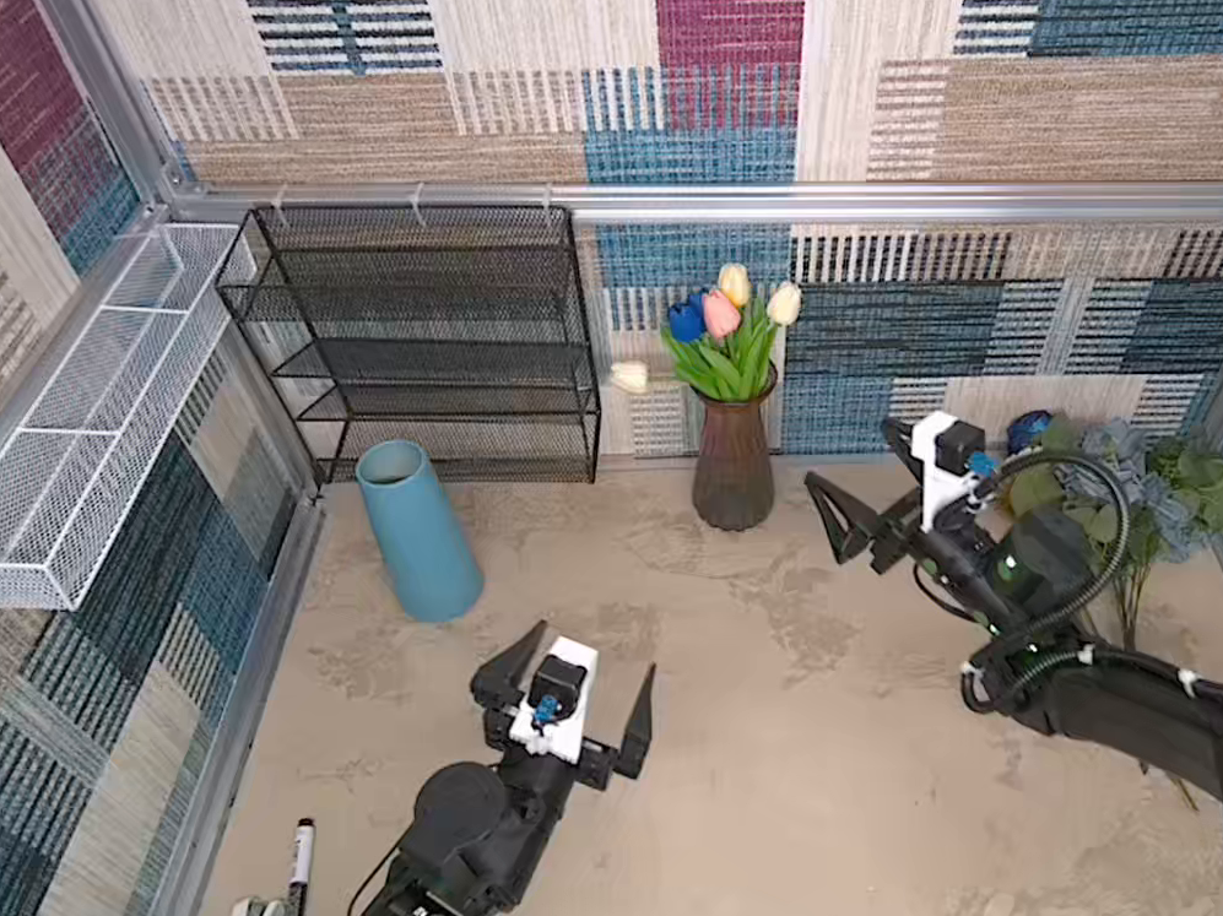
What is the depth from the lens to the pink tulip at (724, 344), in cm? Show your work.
Actual size ≈ 11.6 cm
Edge pixels: (724, 292), (724, 397)
Apparent size = 397 − 292 = 105 px
Focal length ≈ 930 px
Depth = focal length × actual size ÷ apparent size = 930 × 11.6 ÷ 105 = 102.7 cm
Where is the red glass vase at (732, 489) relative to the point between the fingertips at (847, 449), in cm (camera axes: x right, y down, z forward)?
-9.5, 1.4, 32.4
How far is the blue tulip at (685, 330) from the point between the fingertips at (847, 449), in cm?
24.9
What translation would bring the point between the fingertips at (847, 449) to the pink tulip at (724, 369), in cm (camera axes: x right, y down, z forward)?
-10.7, -10.5, 18.0
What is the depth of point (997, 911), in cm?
86.8
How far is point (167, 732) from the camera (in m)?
0.943
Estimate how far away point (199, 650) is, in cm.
101.1
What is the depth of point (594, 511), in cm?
118.1
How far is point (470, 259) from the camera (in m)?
1.045
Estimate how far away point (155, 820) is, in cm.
92.6
